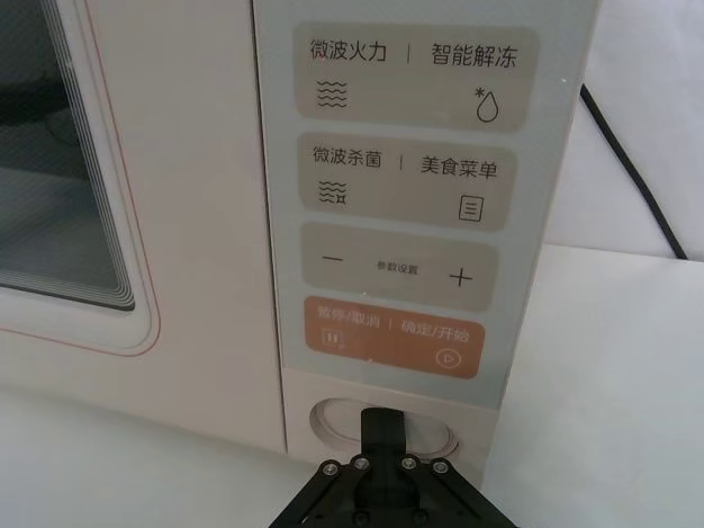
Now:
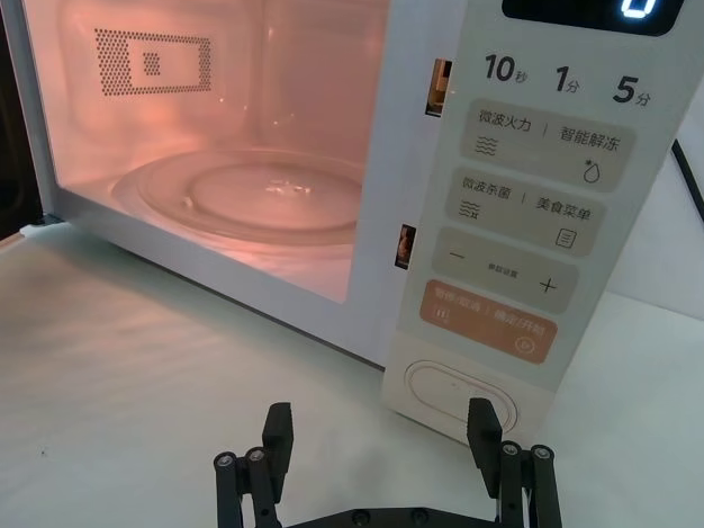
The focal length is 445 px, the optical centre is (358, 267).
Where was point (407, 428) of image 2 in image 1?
hidden
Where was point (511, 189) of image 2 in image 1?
[381, 153]
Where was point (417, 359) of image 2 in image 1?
[320, 399]
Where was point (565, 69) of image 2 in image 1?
out of view
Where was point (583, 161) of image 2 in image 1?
[471, 91]
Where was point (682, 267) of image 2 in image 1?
[599, 203]
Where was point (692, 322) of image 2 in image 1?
[618, 258]
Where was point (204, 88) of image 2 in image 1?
hidden
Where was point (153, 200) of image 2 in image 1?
out of view
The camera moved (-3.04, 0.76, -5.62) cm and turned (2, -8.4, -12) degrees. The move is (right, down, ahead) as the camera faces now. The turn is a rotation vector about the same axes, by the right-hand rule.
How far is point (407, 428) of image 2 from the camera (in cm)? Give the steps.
In image 1: hidden, so can't triangulate
Depth: about 25.2 cm
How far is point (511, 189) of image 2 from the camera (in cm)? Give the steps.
In image 1: (381, 153)
Lens distortion: small
Corrected for the turn = (381, 153) rotated by (-2, 8.4, 12) degrees = (469, 181)
Parallax in x = 469 - 511 = -42 px
Pixels from centre = 469 - 358 = 111 px
Depth = (focal length * move right - pixels from centre * move ahead) / parallax = (445 * (-3.04) - 111 * (-5.62)) / (-42) = (-1352.8 - (-623.82)) / (-42) = -728.98 / (-42) = 17.4 cm
